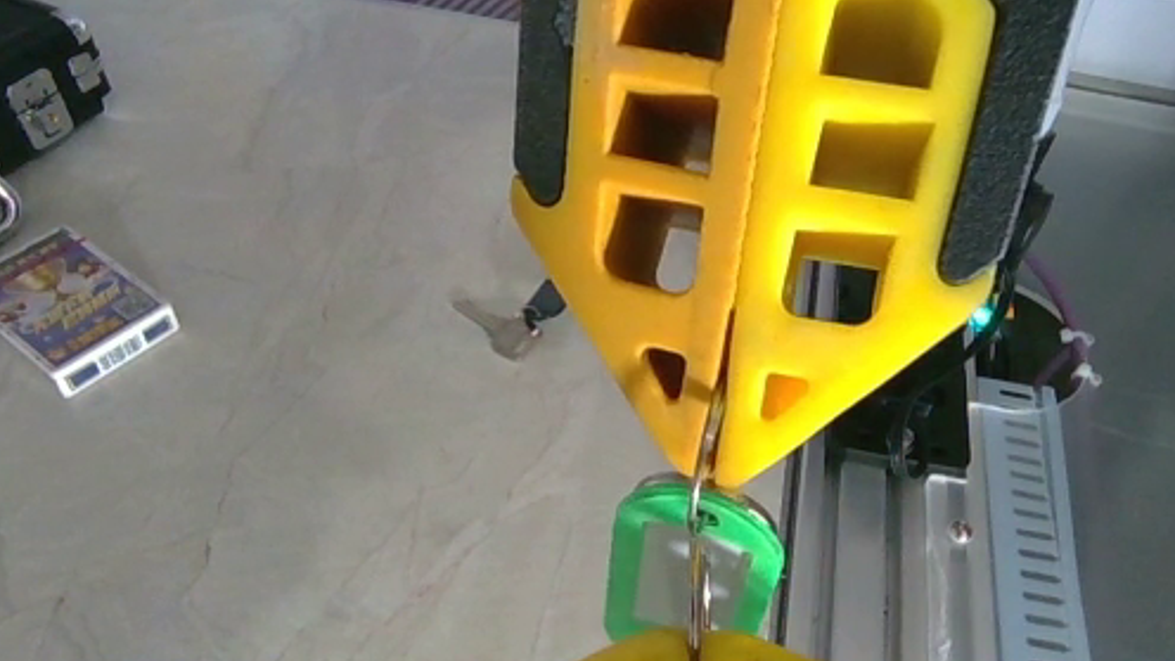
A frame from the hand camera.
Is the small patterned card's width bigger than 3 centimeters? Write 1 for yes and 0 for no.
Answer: 1
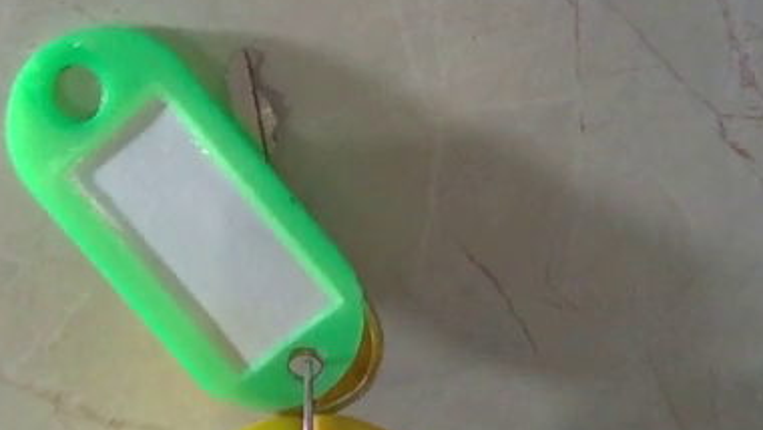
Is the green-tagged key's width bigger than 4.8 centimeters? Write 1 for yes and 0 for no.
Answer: 0
